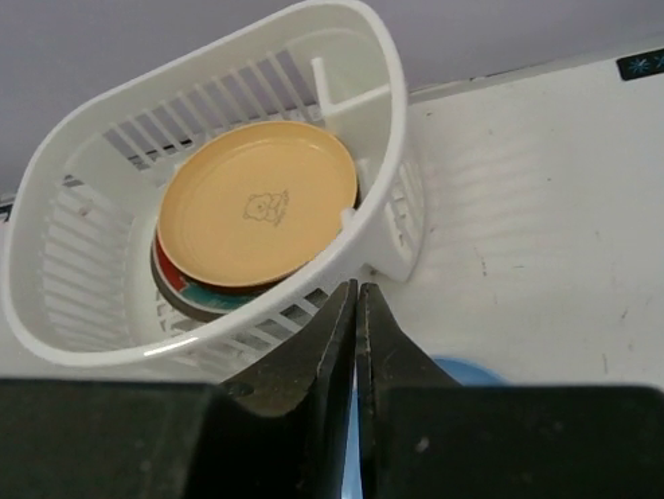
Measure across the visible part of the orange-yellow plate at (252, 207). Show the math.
True span ≈ 19.5 cm
Opposite edges: (171, 260), (342, 146)
Span in the image = √((342 − 171)² + (260 − 146)²) = 206 px
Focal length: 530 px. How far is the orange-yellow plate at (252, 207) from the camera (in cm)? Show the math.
Distance = focal length × true span / span in the image = 530 × 19.5 / 206 = 50.2 cm
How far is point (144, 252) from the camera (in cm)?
64.3
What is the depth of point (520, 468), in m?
0.031
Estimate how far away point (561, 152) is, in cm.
52.9
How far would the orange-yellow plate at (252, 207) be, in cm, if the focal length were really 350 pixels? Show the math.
Distance = focal length × true span / span in the image = 350 × 19.5 / 206 = 33.1 cm
